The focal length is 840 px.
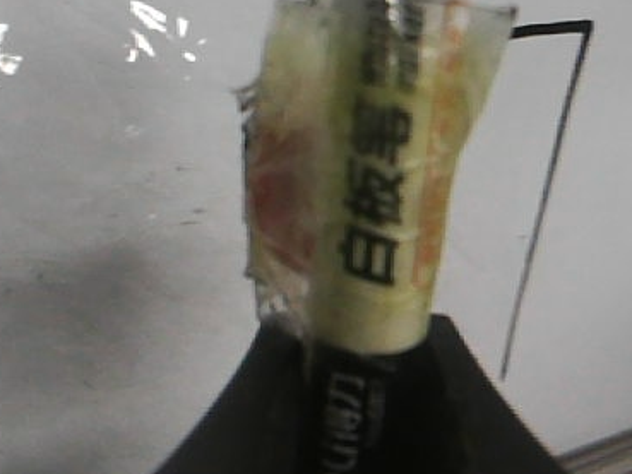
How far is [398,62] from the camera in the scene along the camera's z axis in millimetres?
79

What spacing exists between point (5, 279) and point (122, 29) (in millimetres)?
52

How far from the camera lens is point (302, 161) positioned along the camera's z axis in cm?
8.8

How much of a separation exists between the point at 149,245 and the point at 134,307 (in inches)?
0.52

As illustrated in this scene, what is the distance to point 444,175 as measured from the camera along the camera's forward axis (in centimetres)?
8.5

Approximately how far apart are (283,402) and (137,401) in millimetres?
101

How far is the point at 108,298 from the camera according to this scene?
0.175 meters

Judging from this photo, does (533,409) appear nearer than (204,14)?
No

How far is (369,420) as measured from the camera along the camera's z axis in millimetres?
94

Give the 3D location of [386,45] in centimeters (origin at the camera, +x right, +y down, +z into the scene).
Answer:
(0.7, -1.8, 7.8)

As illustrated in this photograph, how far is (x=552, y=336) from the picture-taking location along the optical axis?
0.243 m

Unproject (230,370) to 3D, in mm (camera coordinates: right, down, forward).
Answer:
(-19, 29, 194)

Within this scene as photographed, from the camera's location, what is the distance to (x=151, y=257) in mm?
177

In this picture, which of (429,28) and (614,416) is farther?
(614,416)

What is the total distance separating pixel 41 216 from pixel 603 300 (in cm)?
16.3

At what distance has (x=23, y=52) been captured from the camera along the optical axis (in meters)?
0.154

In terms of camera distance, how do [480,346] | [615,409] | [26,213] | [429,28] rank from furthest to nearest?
[615,409] → [480,346] → [26,213] → [429,28]

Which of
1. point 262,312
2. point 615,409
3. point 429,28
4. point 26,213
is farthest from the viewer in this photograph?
point 615,409

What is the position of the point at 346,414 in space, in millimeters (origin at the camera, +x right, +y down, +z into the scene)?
(3, 19, 94)

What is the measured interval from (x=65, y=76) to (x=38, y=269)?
37 mm

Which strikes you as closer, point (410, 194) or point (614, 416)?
point (410, 194)

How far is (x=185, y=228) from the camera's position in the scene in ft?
0.586

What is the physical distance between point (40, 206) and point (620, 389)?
0.185 m
